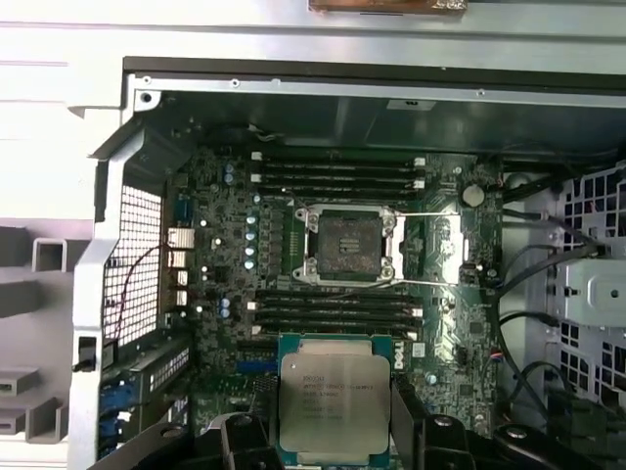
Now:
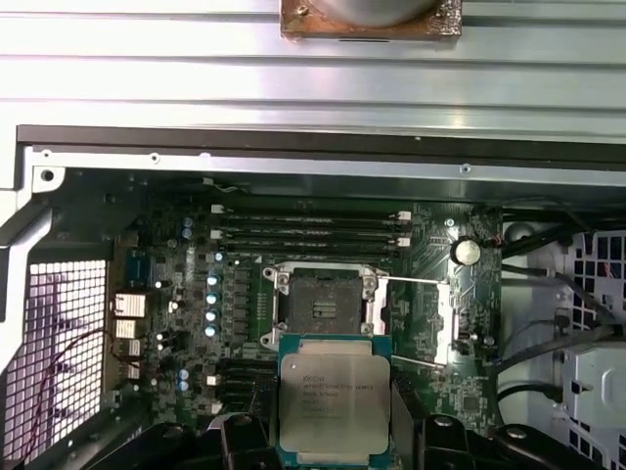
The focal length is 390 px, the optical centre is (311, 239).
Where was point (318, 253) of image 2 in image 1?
[343, 196]
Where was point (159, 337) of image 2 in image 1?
[204, 269]
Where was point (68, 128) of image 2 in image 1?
[165, 59]
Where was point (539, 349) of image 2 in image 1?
[535, 267]
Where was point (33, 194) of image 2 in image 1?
[134, 112]
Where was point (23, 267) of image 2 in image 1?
[120, 179]
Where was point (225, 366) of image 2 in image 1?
[262, 296]
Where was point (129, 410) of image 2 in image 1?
[177, 334]
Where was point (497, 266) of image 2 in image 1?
[498, 209]
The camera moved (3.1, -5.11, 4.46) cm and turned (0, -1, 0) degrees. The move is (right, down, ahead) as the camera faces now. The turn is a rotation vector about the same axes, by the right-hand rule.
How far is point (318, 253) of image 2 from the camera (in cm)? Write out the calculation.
Same point in image 1: (343, 196)
Lens distortion: small
Corrected for the turn = (343, 196) rotated by (0, 1, 0) degrees = (350, 196)
Disparity in y = 196 - 253 = -57 px
Pixels from centre = 196 - 239 = -43 px
Depth = (focal length * move down - pixels from centre * move ahead) / disparity = (390 * (-5.11) - (-43) * 4.46) / (-57) = (-1992.9 - (-191.78)) / (-57) = -1801.12 / (-57) = 31.6 cm
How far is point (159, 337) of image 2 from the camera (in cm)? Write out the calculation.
Same point in image 1: (204, 269)
Lens distortion: small
Corrected for the turn = (204, 269) rotated by (0, 1, 0) degrees = (211, 269)
Disparity in y = 269 - 337 = -68 px
Pixels from centre = 269 - 239 = 30 px
Depth = (focal length * move down - pixels from centre * move ahead) / disparity = (390 * (-5.11) - 30 * 4.46) / (-68) = (-1992.9 - 133.8) / (-68) = -2126.7 / (-68) = 31.3 cm
